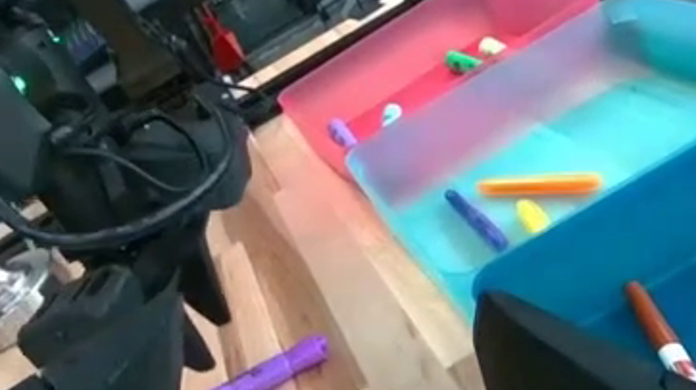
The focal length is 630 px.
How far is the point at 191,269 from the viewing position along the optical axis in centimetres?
37.2

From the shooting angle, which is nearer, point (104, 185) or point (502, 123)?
point (104, 185)

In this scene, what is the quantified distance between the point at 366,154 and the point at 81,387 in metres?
0.421

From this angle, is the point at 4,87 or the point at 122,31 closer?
the point at 4,87

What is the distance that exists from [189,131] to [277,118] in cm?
44.8

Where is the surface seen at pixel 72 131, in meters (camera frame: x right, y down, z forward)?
(-0.127, -0.029, 0.275)

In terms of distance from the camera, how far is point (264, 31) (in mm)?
3704

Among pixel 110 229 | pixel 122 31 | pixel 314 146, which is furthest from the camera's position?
pixel 314 146

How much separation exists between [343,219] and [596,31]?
0.811 ft

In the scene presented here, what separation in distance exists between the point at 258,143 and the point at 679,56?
0.425 meters

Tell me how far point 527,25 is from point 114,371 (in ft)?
2.008

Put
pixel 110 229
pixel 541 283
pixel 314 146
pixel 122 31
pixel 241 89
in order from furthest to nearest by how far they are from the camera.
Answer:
1. pixel 241 89
2. pixel 314 146
3. pixel 122 31
4. pixel 541 283
5. pixel 110 229

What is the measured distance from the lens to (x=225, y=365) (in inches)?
17.61

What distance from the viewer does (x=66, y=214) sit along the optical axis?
0.284 metres

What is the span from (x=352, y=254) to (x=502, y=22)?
0.318 meters

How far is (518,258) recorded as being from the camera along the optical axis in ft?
1.069

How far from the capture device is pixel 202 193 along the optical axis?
0.964ft

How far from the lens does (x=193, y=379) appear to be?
449 millimetres

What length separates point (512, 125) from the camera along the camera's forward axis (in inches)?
20.30

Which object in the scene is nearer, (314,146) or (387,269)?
(387,269)

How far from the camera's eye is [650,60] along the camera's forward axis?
0.507 m

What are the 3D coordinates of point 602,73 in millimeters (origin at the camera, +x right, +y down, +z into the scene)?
(201, -96, 522)

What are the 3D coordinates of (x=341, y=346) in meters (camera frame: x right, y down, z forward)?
(-0.006, 0.102, 0.419)
